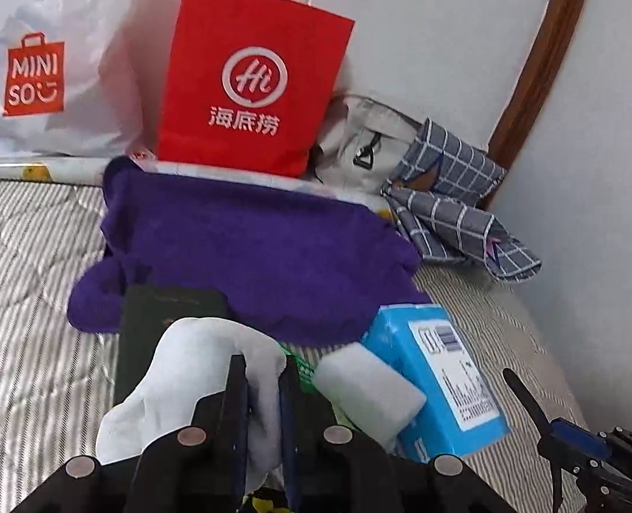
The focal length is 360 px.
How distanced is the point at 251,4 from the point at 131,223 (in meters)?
0.307

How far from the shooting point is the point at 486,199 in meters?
0.822

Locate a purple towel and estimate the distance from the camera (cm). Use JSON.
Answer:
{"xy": [244, 255], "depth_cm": 39.6}

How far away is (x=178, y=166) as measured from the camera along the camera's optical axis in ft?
1.394

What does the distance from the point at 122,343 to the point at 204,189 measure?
0.262 m

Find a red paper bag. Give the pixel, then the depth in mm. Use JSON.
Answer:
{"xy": [256, 86], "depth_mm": 438}

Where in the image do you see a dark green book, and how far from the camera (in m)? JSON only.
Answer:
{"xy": [142, 343], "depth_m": 0.206}

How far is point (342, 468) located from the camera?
66mm

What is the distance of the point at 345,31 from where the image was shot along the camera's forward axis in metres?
0.422

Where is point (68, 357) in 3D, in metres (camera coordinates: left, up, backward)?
(0.197, -0.081, -0.231)

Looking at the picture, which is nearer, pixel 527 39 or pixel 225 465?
pixel 225 465

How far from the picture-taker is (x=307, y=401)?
0.092m

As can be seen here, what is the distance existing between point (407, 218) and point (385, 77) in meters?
0.290

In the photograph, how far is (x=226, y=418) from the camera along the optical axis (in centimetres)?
7.7

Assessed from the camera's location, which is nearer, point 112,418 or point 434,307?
point 112,418

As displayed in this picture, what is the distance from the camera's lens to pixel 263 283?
37.4 centimetres

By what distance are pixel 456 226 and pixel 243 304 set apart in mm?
312

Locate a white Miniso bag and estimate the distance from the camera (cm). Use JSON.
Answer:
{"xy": [57, 62], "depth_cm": 28.3}

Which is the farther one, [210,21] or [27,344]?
[210,21]

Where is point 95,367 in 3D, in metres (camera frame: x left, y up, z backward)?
(0.173, -0.088, -0.236)

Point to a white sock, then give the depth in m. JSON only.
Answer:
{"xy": [203, 372], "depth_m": 0.105}

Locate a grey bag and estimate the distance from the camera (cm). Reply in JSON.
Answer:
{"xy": [367, 144], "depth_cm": 55.8}

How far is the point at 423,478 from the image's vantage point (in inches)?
2.54
